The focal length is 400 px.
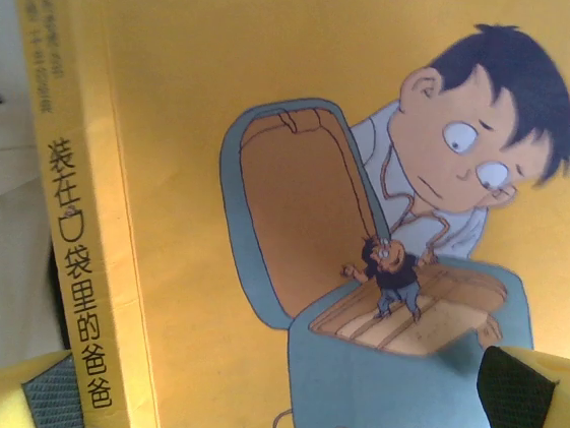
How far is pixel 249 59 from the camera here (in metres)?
0.10

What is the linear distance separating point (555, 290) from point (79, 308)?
117mm

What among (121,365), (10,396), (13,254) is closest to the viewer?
(10,396)

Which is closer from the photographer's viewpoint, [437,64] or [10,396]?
[10,396]

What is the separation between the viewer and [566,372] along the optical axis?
0.07 metres

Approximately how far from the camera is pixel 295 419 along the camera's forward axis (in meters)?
0.10

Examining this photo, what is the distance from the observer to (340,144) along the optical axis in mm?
101

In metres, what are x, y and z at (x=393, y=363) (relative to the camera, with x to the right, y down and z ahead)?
(0.028, 0.038, 0.101)

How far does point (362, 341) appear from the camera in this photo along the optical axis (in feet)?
0.33

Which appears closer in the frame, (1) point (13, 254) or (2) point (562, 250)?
(2) point (562, 250)

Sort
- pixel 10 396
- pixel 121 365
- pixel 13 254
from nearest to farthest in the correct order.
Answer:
pixel 10 396, pixel 121 365, pixel 13 254

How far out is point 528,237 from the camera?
10.1cm

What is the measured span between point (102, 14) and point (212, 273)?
68mm

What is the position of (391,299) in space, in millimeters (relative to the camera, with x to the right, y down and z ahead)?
(27, 22, 102)

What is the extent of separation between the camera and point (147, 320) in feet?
0.32

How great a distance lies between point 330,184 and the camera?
0.334ft

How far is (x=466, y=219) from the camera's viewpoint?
0.332 ft

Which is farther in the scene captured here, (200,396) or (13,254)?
(13,254)

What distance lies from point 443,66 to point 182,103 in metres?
0.07

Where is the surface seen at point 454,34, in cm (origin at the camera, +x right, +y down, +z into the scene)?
(4.3, -4.6, 10.2)

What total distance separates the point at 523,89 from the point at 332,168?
5.2cm

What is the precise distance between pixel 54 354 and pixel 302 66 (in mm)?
90

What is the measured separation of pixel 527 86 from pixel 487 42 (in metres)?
0.01
